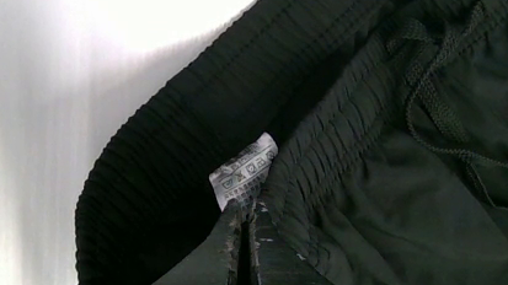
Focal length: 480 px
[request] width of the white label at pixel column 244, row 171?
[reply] 1.4cm.
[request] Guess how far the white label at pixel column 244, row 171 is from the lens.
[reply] 17.9cm.
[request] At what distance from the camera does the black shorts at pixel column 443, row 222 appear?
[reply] 21.4cm.
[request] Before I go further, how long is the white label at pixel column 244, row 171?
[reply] 3.0cm.
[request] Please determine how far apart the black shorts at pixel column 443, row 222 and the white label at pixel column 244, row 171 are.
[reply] 9.8cm.
